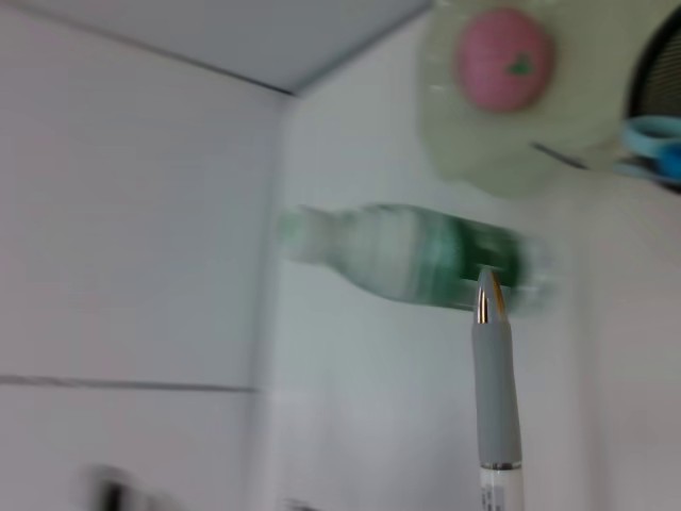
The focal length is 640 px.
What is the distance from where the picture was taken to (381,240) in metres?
0.371

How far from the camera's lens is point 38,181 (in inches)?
29.21

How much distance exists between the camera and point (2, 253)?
0.720 m

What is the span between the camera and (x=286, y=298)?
0.878 metres

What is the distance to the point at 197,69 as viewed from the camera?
2.739 feet

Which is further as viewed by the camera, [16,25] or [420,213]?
[16,25]

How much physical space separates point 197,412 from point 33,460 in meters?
0.187

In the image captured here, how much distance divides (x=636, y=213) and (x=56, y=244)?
2.043 feet

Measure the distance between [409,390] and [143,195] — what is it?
1.380 ft

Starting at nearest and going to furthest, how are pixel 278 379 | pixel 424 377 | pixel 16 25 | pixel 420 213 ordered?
pixel 420 213
pixel 424 377
pixel 16 25
pixel 278 379

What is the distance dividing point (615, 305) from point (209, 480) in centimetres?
59.1

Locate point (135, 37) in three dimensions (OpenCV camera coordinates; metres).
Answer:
(-0.244, -0.253, 0.750)

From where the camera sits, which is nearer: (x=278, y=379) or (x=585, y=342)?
(x=585, y=342)

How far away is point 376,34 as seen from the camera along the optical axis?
69.1 cm

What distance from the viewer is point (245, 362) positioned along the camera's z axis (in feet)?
2.769

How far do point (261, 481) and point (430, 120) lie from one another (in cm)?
50.8

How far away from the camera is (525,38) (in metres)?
0.425

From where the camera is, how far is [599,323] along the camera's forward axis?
1.316ft

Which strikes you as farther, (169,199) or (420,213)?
(169,199)

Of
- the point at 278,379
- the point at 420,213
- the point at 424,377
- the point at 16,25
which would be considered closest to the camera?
the point at 420,213

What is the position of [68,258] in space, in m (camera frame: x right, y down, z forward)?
(-0.323, 0.001, 0.753)

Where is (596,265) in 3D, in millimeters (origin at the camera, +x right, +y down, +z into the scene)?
(156, 5, 408)

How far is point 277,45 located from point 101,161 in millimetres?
251
